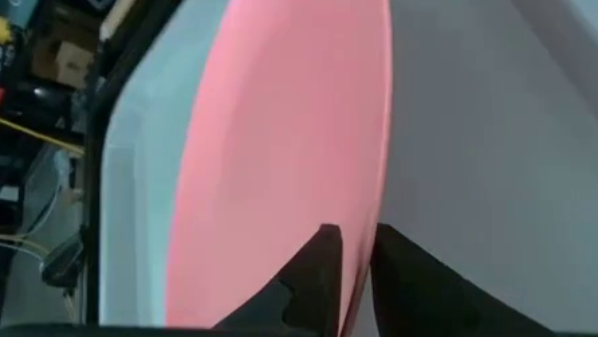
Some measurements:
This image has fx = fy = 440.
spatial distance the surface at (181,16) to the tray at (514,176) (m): 0.251
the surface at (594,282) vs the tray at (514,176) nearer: surface at (594,282)
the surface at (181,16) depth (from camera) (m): 0.307
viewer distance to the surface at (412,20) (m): 0.189
